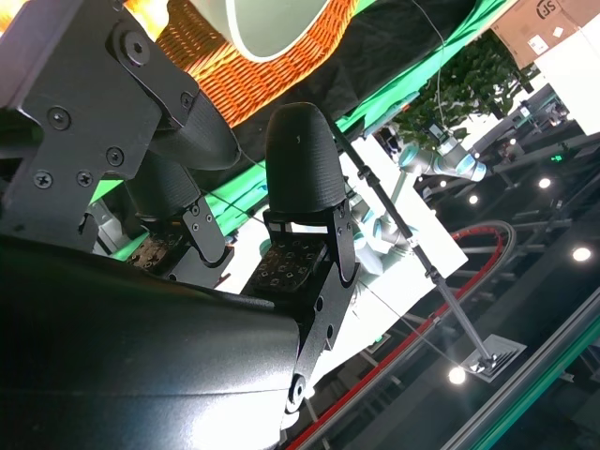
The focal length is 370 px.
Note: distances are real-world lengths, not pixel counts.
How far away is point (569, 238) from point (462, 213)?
160.1 centimetres

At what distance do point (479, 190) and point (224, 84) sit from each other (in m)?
5.040

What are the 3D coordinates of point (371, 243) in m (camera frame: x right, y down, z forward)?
(0.355, 0.103, 1.933)

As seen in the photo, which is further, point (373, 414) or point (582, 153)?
point (582, 153)

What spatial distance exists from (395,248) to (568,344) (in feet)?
5.499

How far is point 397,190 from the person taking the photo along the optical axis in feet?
5.937

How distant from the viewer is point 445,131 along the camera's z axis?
1.283 m

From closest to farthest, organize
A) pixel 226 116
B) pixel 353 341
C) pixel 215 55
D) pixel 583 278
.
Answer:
pixel 215 55 < pixel 226 116 < pixel 353 341 < pixel 583 278

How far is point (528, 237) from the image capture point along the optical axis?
4012 mm

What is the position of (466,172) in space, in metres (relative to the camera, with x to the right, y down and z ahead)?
(0.607, -0.192, 1.360)

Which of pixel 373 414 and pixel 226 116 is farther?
pixel 373 414

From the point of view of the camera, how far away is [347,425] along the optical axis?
12.719 ft

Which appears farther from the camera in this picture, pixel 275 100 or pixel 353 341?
pixel 353 341

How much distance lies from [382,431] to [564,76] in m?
3.150

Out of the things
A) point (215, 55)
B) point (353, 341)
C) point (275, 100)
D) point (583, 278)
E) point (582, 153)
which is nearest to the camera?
point (215, 55)

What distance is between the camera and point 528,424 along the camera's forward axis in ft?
8.786

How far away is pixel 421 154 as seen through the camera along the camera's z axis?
5.135 ft

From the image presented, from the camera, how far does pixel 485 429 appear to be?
2.627 m

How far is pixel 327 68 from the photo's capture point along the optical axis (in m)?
1.010

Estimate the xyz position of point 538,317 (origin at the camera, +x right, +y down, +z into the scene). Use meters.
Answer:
(1.951, 0.780, 3.002)

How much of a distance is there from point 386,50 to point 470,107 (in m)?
3.191

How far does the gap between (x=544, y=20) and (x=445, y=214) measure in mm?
3451

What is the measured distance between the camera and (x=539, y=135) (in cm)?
448.1
